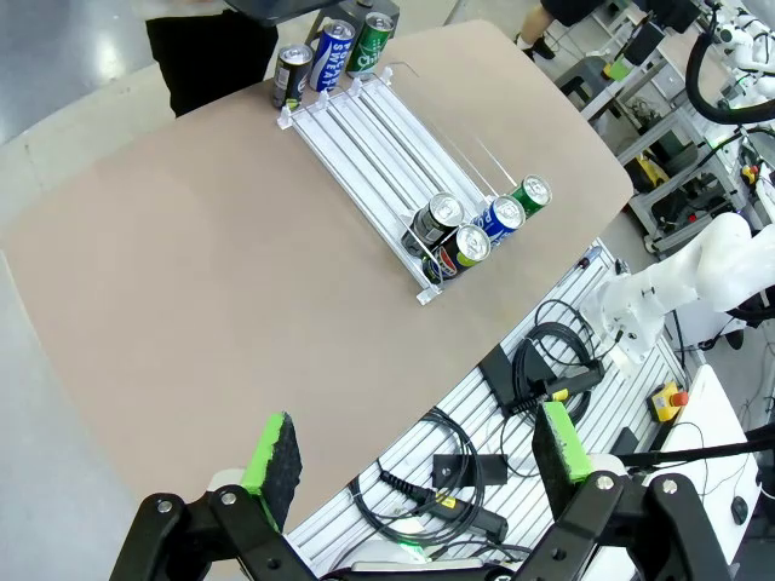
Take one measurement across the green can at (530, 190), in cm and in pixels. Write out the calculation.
Real size ≈ 4.8 cm
Endpoints: (523, 180), (542, 207)
Size in pixels = √((542 - 523)² + (207 - 180)²) = 33 px
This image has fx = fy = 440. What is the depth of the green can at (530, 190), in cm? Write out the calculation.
Depth = focal length × real size / size in pixels = 440 × 4.8 / 33 = 64.0 cm
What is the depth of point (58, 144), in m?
1.353
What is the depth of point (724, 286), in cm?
63.3
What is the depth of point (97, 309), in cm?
49.7
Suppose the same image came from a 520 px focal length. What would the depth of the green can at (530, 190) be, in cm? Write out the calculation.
Depth = focal length × real size / size in pixels = 520 × 4.8 / 33 = 75.6 cm
